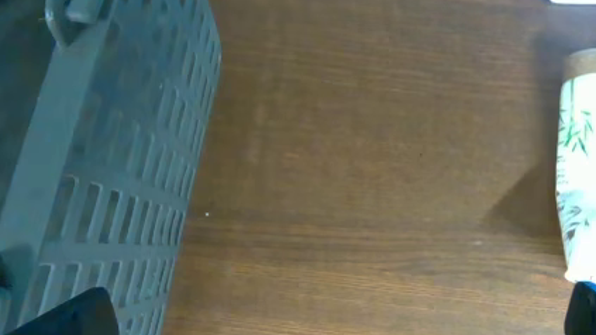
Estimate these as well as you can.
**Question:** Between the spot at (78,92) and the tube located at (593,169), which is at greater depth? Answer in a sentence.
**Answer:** The tube located at (593,169) sits farther back.

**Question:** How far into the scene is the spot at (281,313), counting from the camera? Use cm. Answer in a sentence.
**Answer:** The spot at (281,313) sits about 41.0 cm away.

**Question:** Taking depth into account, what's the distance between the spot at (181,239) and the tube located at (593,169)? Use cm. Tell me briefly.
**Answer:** Looks like 36.8 cm.

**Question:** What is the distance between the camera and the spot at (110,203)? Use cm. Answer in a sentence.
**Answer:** The depth is 23.7 cm.

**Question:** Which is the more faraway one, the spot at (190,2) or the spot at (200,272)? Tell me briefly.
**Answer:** Looks like the spot at (200,272).

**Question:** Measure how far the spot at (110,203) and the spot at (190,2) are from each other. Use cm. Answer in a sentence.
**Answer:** They're about 15.1 cm apart.

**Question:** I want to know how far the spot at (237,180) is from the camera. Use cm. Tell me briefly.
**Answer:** 43.8 cm, roughly.

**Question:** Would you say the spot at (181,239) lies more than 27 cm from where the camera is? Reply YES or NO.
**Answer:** YES

